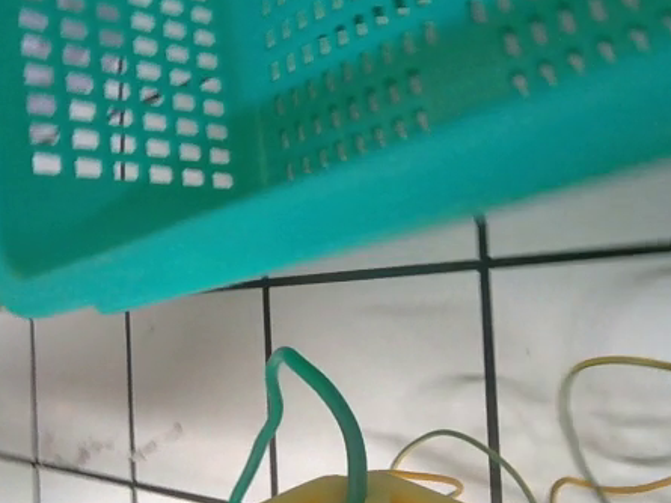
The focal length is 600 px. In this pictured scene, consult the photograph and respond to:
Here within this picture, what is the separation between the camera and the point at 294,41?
0.251 metres

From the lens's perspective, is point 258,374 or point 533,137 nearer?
point 533,137

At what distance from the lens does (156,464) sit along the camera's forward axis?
0.297 meters

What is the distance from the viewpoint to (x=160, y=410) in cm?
29.7

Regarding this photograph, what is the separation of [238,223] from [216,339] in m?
0.163

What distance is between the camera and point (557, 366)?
0.185 m

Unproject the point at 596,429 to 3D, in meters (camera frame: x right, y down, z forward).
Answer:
(0.080, 0.054, 0.177)

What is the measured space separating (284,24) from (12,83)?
0.109 meters

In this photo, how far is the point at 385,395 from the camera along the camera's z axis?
0.725 ft

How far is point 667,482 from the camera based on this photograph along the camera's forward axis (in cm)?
16.5

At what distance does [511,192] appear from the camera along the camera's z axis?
0.299 feet

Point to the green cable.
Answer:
(291, 360)

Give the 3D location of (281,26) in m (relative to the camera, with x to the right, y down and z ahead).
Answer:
(-0.023, -0.094, 0.256)

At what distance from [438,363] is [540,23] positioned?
0.384 feet

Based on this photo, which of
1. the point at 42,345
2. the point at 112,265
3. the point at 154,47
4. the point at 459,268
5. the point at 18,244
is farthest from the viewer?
the point at 42,345

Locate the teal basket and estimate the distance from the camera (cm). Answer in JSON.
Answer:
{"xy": [315, 243], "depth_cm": 11.2}

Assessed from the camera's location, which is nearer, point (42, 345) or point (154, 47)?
point (154, 47)

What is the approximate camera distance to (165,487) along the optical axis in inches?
11.48

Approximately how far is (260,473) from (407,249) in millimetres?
120
